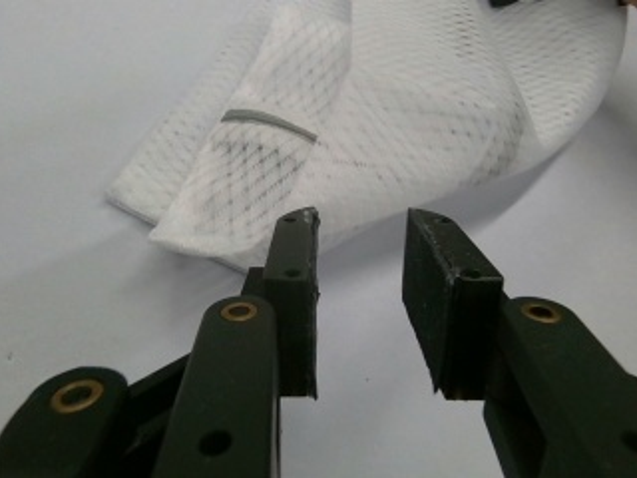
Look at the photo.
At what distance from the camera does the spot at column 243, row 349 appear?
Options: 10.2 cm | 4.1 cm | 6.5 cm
6.5 cm
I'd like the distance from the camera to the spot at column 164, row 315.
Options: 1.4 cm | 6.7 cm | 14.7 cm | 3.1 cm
14.7 cm
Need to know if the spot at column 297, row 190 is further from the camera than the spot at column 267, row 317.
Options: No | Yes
Yes
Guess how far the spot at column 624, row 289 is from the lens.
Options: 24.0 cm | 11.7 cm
24.0 cm
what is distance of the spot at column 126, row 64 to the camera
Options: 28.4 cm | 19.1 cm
19.1 cm
